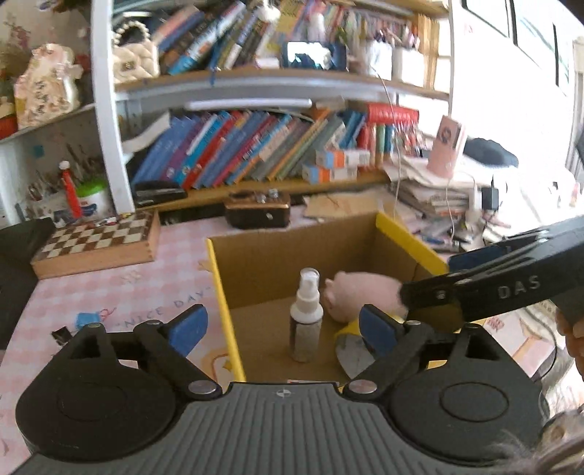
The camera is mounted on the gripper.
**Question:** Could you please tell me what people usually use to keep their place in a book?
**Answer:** A bookmark

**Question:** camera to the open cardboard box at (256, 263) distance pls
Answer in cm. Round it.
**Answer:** 34 cm

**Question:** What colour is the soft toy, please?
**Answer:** Pink

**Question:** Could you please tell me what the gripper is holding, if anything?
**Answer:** The gripper isn't holding anything.

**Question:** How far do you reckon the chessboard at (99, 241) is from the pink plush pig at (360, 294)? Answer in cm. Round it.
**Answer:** 46 cm

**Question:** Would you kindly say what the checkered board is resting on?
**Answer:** The checkered board is on the table with the checked tablecloth.

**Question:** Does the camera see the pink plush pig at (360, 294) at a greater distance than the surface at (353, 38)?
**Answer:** no

